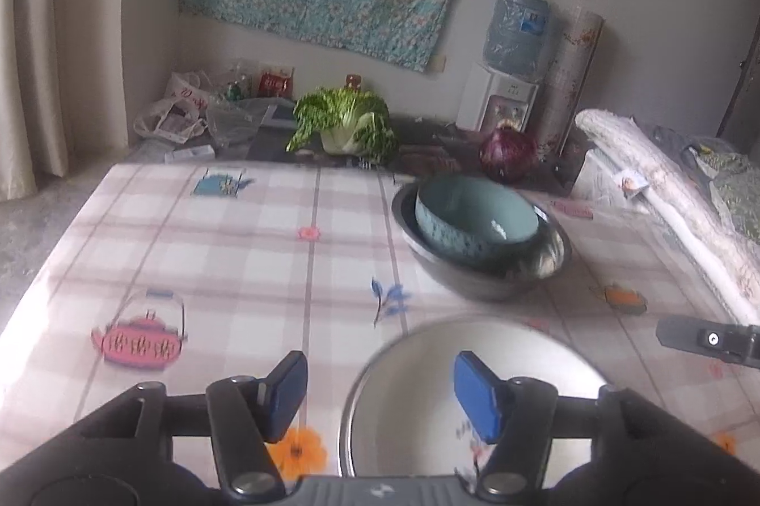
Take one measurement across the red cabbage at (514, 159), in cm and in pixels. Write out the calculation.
Physical size ≈ 9.2 cm
Endpoints: (482, 141), (532, 169)
Size in the image = √((532 - 482)² + (169 - 141)²) = 57 px
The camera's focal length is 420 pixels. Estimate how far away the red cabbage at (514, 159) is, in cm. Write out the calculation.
Depth = focal length × physical size / size in the image = 420 × 9.2 / 57 = 67.8 cm
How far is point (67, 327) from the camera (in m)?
0.252
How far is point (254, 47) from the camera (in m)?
1.751
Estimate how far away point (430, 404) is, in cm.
25.4
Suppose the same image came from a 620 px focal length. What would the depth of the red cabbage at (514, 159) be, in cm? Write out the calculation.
Depth = focal length × physical size / size in the image = 620 × 9.2 / 57 = 100.1 cm
